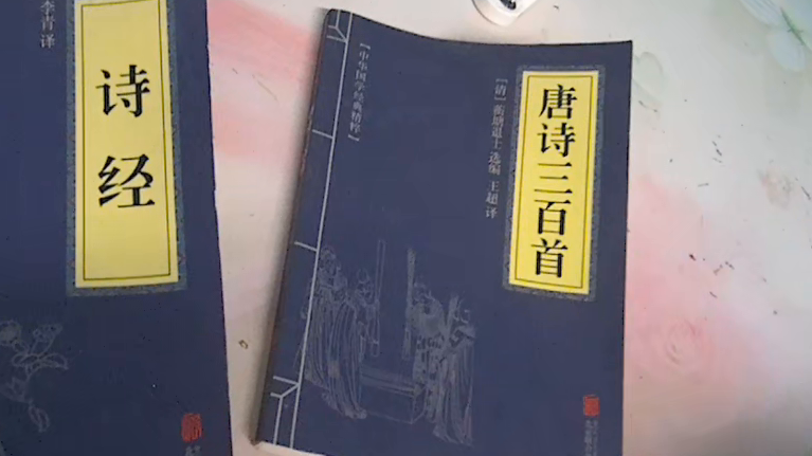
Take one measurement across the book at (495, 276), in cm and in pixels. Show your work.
Real span ≈ 12.8 cm
Edges: (286, 253), (624, 291)
Span in the image = √((624 - 286)² + (291 - 253)²) = 340 px
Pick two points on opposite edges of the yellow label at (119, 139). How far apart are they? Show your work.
Real span ≈ 3.0 cm
Edges: (74, 141), (174, 137)
Span in the image = √((174 - 74)² + (141 - 137)²) = 100 px
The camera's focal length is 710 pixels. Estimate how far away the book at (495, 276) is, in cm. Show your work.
Depth = focal length × real span / span in the image = 710 × 12.8 / 340 = 26.7 cm
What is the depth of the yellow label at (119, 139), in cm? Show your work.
Depth = focal length × real span / span in the image = 710 × 3.0 / 100 = 21.3 cm
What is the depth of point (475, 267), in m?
0.272
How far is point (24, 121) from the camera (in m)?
0.215
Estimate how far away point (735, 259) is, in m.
0.357
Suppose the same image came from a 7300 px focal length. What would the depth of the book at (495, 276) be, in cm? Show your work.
Depth = focal length × real span / span in the image = 7300 × 12.8 / 340 = 274.8 cm
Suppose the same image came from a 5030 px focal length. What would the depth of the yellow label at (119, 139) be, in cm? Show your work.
Depth = focal length × real span / span in the image = 5030 × 3.0 / 100 = 150.9 cm
